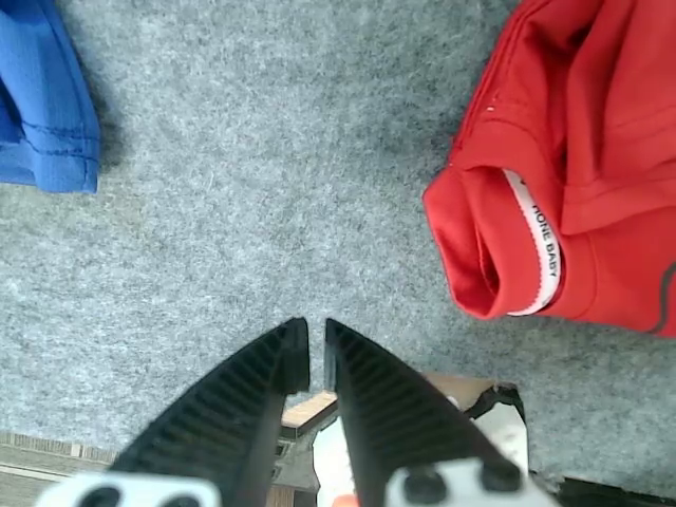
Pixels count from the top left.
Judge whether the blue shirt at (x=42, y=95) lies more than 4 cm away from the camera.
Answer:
Yes.
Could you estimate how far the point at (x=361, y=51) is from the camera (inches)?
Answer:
4.9 in.
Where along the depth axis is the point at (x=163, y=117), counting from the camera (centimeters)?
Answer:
12.9 cm.
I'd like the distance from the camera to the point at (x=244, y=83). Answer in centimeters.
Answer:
12.6 cm.
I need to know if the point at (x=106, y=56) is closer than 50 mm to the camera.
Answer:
No.
